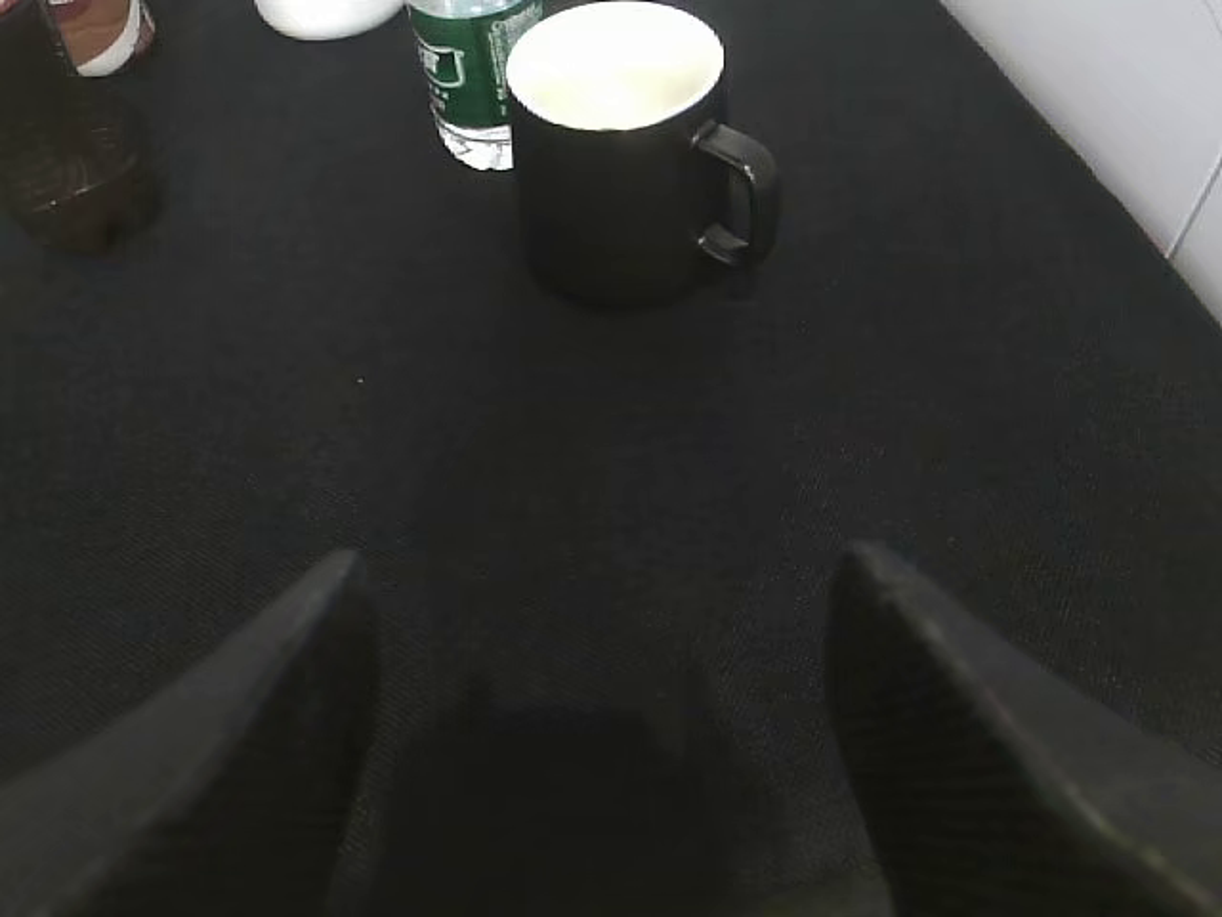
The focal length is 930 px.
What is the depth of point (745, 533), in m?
0.26
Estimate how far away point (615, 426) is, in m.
0.28
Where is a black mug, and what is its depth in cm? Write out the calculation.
Pixel: (621, 159)
Edges: (514, 167), (752, 137)
Size in the image = √((752 − 514)² + (167 − 137)²) = 240 px
True size ≈ 7.3 cm
Distance = focal length × true size / size in the image = 930 × 7.3 / 240 = 28.3 cm
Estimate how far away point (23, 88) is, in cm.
31.8
